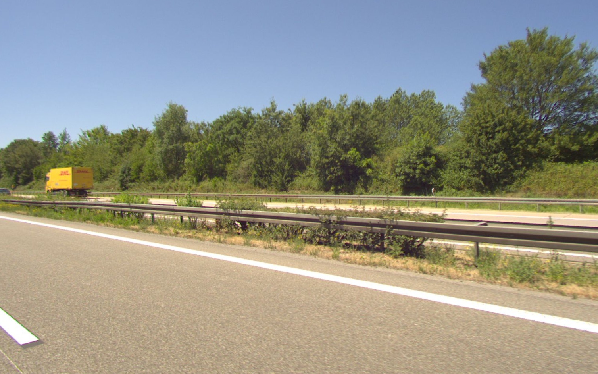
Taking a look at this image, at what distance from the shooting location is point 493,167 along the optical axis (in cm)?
2830

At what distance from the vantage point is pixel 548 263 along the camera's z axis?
7622 millimetres

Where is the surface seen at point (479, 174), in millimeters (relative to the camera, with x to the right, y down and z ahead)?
(13251, -888, 29038)

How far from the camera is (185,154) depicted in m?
58.1

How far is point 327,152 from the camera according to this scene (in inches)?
1438

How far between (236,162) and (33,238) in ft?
131

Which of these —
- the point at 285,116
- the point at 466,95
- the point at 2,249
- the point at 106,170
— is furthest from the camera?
the point at 106,170

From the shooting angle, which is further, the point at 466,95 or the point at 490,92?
the point at 466,95

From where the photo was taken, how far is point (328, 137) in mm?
36899

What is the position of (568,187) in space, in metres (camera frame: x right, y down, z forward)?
(17.36, 0.00, 25.45)

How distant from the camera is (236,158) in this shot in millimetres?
50971

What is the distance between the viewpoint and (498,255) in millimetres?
8225

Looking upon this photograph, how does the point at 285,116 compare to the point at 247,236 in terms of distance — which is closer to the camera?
the point at 247,236

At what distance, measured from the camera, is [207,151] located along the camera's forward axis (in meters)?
49.8

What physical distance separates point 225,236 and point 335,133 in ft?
87.8

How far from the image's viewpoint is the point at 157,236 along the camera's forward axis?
12.2 meters

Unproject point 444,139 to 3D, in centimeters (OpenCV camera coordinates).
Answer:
(1421, -450, 3847)

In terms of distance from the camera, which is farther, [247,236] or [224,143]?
[224,143]

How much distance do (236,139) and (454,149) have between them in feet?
92.8

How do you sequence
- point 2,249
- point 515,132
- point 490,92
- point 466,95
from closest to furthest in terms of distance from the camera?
point 2,249 → point 515,132 → point 490,92 → point 466,95

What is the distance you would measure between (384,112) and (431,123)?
23.4 ft

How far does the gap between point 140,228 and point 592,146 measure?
103ft

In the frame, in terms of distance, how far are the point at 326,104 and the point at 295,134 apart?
363 inches
